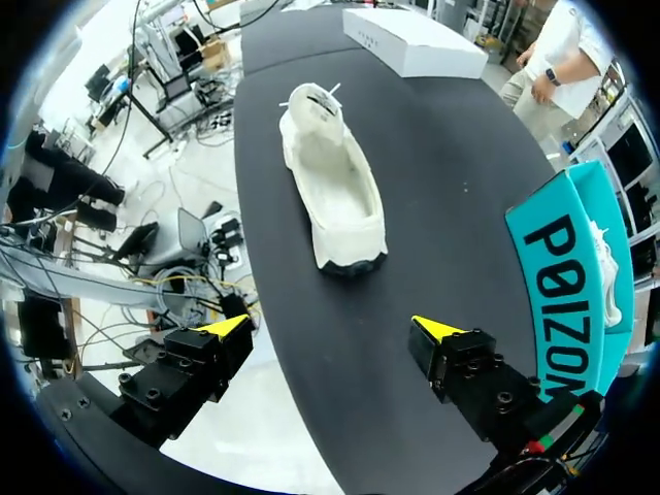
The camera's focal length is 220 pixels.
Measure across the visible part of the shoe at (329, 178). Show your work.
True span ≈ 7.9 cm
Endpoints: (297, 189), (369, 166)
Span in the image = √((369 − 297)² + (189 − 166)²) = 76 px
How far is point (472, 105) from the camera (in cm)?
36.0
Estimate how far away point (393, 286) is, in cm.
27.4
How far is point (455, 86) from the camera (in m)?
0.38
